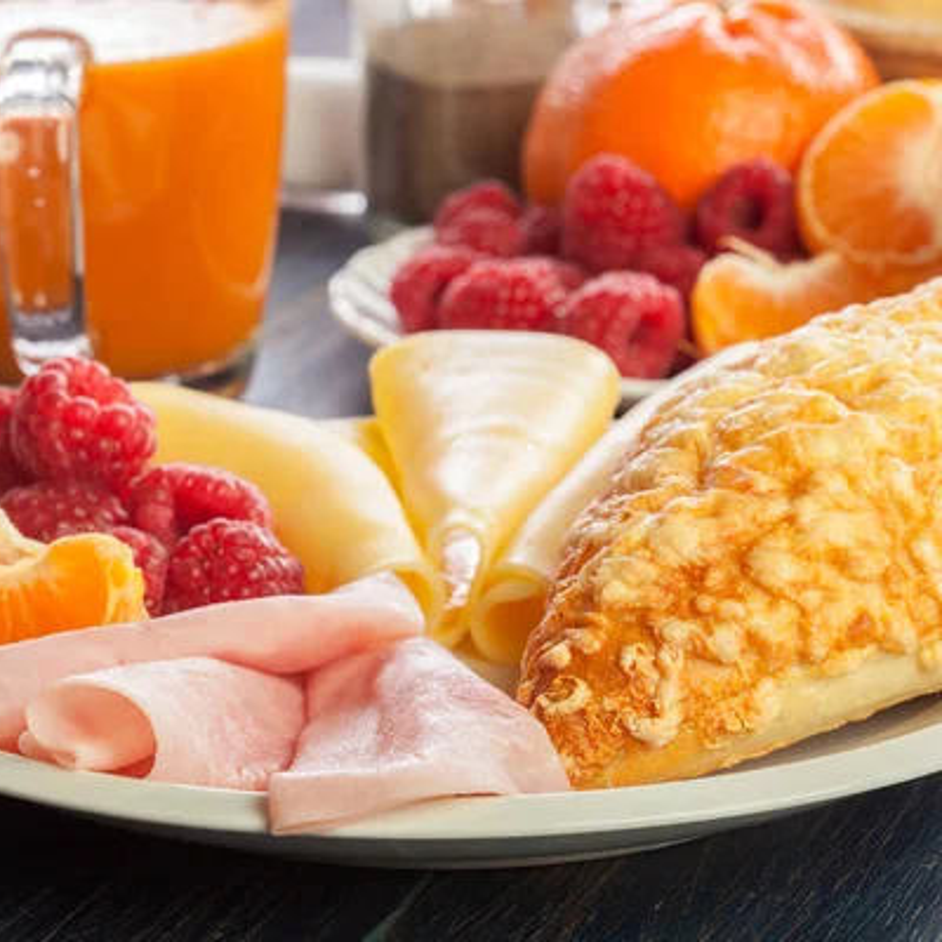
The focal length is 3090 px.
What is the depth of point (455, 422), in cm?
54.5
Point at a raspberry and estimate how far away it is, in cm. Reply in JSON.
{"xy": [194, 500], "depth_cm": 50.8}
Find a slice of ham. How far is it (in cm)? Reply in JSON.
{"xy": [88, 651], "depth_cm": 44.8}
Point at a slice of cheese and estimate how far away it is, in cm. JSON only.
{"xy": [483, 441], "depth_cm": 54.1}
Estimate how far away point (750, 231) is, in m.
0.67
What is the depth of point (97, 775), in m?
0.42
